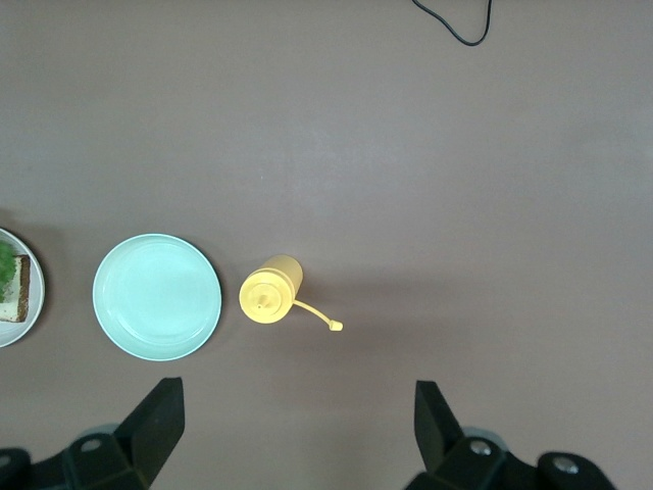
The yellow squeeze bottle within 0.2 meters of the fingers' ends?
no
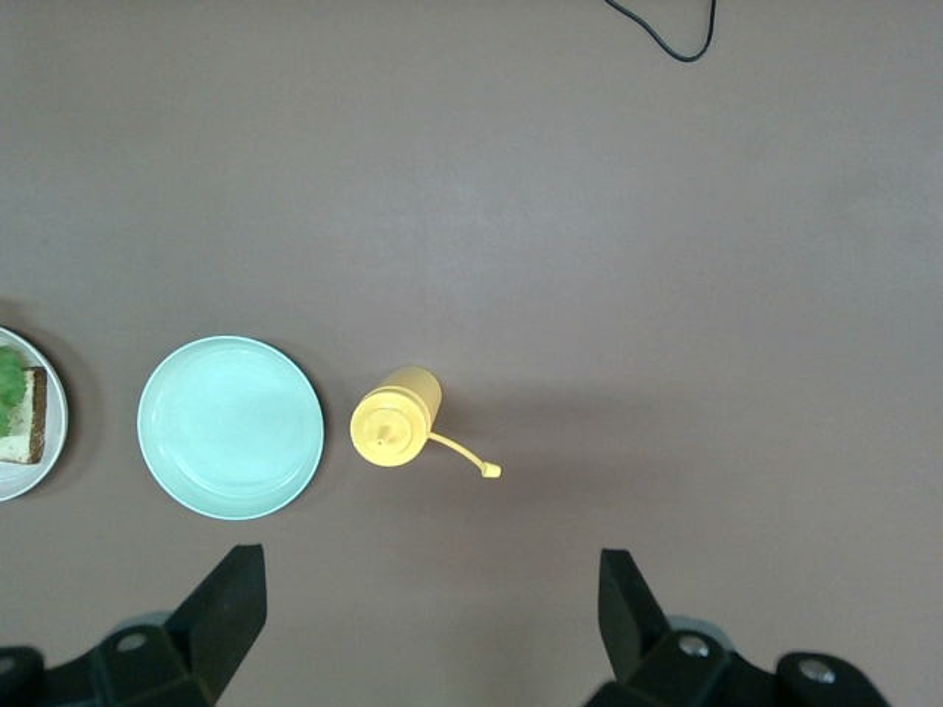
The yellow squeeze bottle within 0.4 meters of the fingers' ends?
yes
